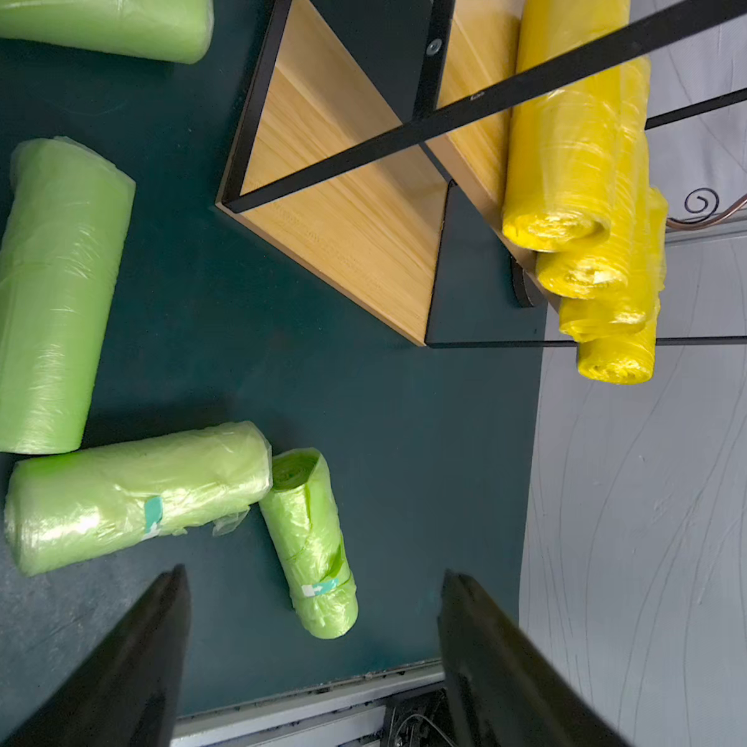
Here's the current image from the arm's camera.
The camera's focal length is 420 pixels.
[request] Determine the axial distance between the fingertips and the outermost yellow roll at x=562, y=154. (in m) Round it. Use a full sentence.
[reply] The approach depth from the fingertips to the outermost yellow roll at x=562, y=154 is about 0.16 meters.
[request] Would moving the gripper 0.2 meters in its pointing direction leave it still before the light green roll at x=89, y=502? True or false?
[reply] False
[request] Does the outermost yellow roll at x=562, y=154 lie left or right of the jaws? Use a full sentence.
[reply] In this image, the outermost yellow roll at x=562, y=154 sits on the gripper's right.
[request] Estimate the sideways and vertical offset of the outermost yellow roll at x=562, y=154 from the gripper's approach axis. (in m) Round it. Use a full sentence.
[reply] To line the gripper up with the outermost yellow roll at x=562, y=154 in its own frame, it should move 0.12 meters to the right and 0.08 meters up.
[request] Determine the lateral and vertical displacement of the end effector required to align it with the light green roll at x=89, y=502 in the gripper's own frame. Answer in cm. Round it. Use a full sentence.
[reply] Aligning the claw with the light green roll at x=89, y=502 in the gripper's own frame takes 11 centimeters to the left and 6 centimeters down.
